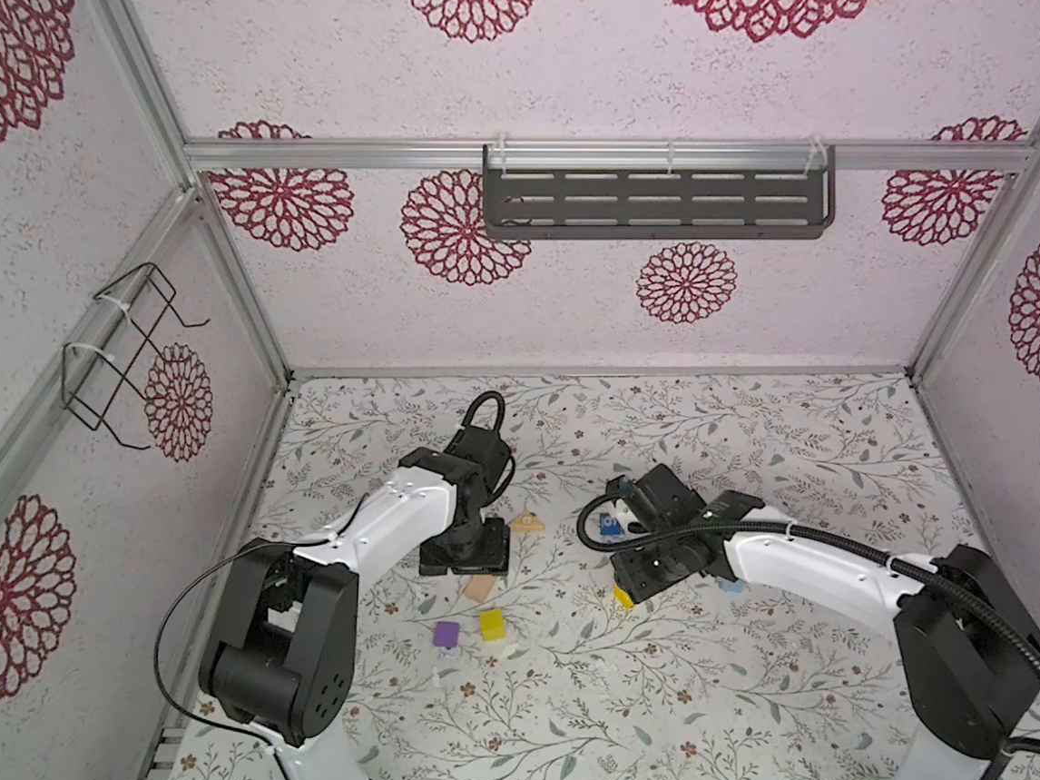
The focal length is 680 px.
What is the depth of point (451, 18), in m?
0.832
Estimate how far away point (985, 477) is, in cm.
111.3
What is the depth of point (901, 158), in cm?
95.0
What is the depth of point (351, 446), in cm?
113.3
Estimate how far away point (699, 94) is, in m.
0.905
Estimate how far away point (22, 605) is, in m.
0.696
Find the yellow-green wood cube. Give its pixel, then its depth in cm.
(494, 626), 91.1 cm
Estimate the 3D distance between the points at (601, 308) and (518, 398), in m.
0.216
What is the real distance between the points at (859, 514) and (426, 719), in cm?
70.0
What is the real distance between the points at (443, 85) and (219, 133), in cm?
32.6
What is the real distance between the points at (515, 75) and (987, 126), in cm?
65.6
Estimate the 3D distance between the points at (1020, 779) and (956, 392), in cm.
65.2
